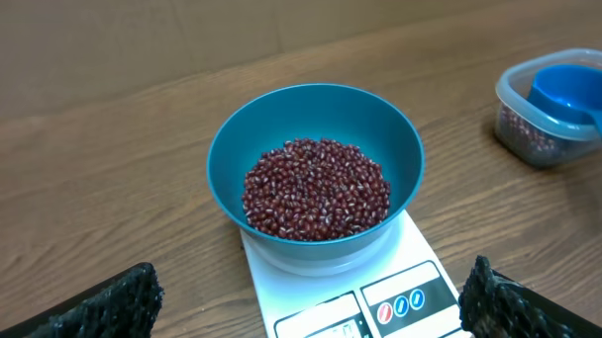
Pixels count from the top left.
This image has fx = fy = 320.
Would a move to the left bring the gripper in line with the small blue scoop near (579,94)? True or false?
false
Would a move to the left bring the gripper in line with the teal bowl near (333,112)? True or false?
false
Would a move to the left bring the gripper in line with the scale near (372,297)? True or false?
false
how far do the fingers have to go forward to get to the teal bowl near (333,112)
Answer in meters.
Roughly 0.238 meters ahead of the tips.
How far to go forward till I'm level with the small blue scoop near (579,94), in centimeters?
Around 29.8 centimeters forward.
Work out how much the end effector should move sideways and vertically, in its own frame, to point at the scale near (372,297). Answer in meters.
Shift 0.045 meters right and 0.134 meters down.
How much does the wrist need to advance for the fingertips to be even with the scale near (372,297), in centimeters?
I'd say 11.5 centimeters.
